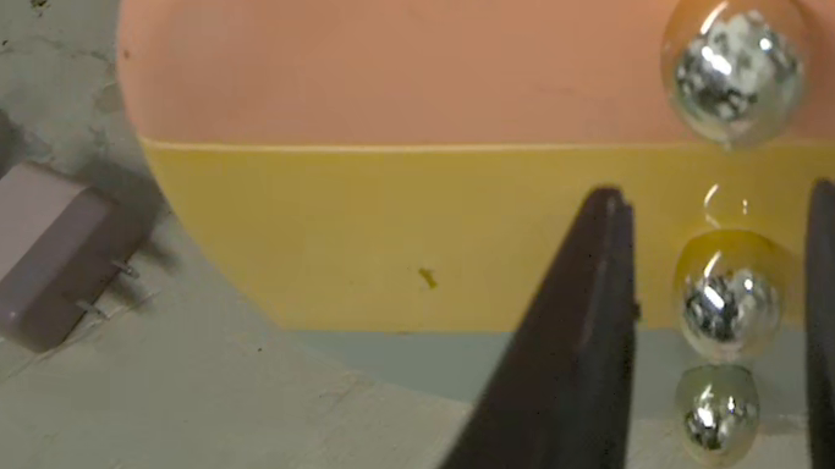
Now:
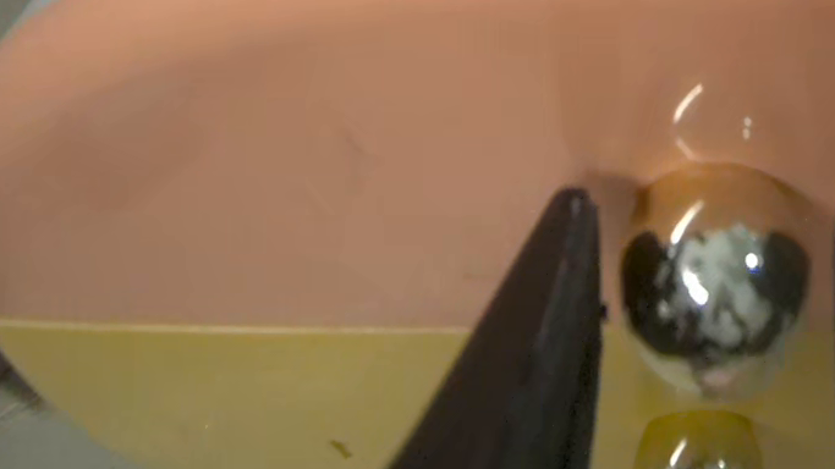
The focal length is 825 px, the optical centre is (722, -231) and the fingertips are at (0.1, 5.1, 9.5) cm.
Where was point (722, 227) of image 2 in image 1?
[740, 13]
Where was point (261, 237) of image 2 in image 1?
[378, 56]
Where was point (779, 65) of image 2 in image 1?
out of view
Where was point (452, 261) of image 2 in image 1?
[534, 76]
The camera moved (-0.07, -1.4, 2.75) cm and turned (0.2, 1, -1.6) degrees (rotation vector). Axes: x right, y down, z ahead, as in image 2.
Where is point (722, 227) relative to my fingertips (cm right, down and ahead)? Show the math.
In image 1: (740, 13)
Lens distortion: small
Without the rotation = (740, 13) rotated by (-0.2, -1, 1.6) degrees = (719, 16)
Parallax in y = 16 − 227 = -211 px
Pixels from centre = 16 − (-231) = 247 px
Depth = (focal length × move down − pixels from centre × move ahead) ÷ parallax = (825 × (-1.4) − 247 × 2.75) ÷ (-211) = (-1155 − 679.25) ÷ (-211) = -1834.25 ÷ (-211) = 8.7 cm
Right of the camera ≈ 0.0 cm
Down from the camera ≈ 4.5 cm
From the fingertips = (right, down, depth) − fingertips = (0.0, 4.5, 8.7) − (0.1, 5.1, 9.5) = (-0.1, -0.6, -0.8) cm
Between the fingers? yes
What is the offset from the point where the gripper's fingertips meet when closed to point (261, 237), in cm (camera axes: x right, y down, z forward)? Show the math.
In image 1: (378, 56)
Lens distortion: small
Without the rotation = (378, 56) rotated by (-0.2, -1, 1.6) degrees = (353, 51)
Parallax in y = 51 − 237 = -186 px
Pixels from centre = 51 − (-231) = 282 px
Depth = (focal length × move down − pixels from centre × move ahead) ÷ parallax = (825 × (-1.4) − 282 × 2.75) ÷ (-186) = (-1155 − 775.5) ÷ (-186) = -1930.5 ÷ (-186) = 10.4 cm
Right of the camera ≈ -5.8 cm
Down from the camera ≈ 5.5 cm
From the fingertips = (right, down, depth) − fingertips = (-5.8, 5.5, 10.4) − (0.1, 5.1, 9.5) = (-5.9, 0.4, 0.9) cm
Between the fingers? no
